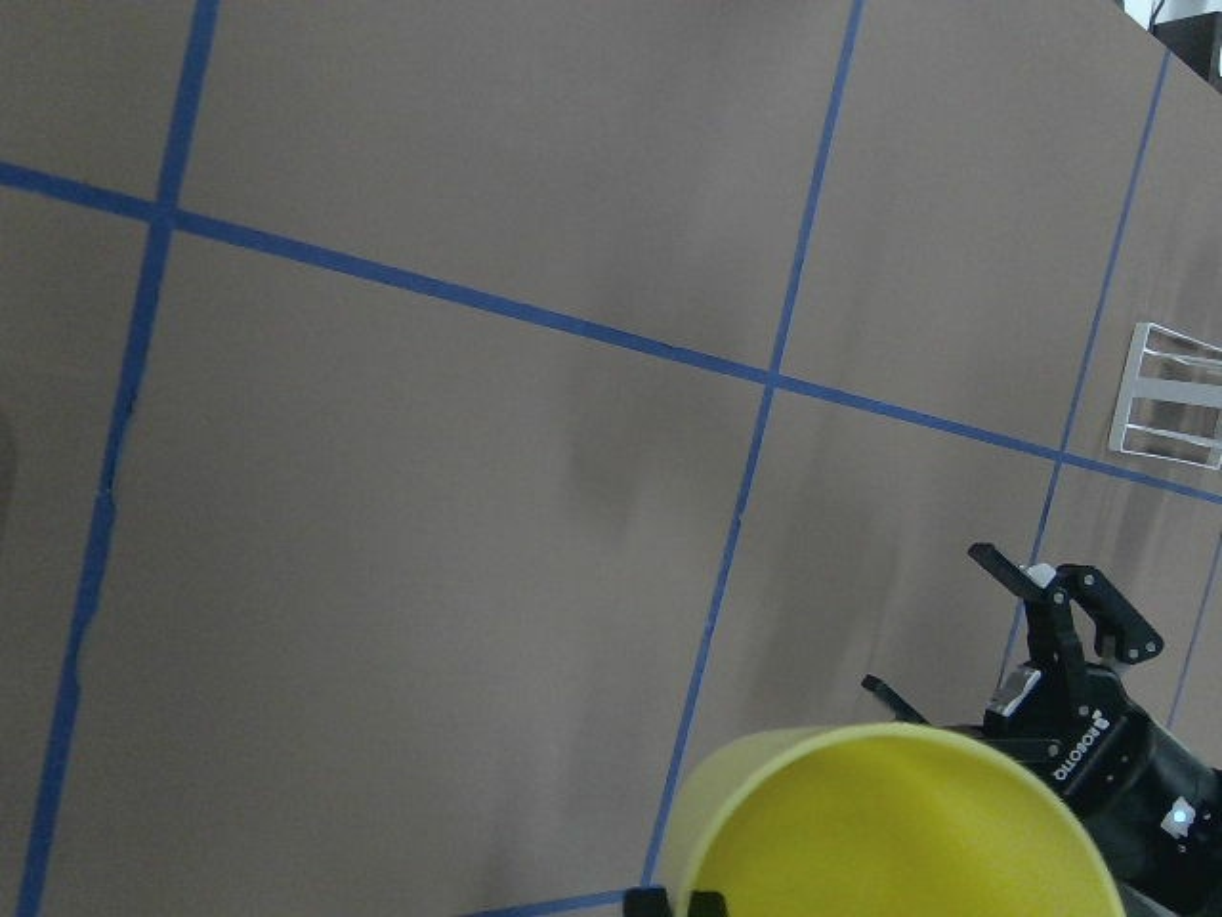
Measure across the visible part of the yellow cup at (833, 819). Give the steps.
Physical size ≈ 10.9 cm
Endpoints: (673, 819), (1075, 819)
Size in the image = 1075 - 673 = 402 px
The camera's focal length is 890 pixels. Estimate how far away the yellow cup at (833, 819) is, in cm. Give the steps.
Depth = focal length × physical size / size in the image = 890 × 10.9 / 402 = 24.1 cm
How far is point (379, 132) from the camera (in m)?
0.462
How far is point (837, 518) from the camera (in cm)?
70.5
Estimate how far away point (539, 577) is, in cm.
56.4
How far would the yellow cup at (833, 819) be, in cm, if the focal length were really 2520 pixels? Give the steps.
Depth = focal length × physical size / size in the image = 2520 × 10.9 / 402 = 68.3 cm
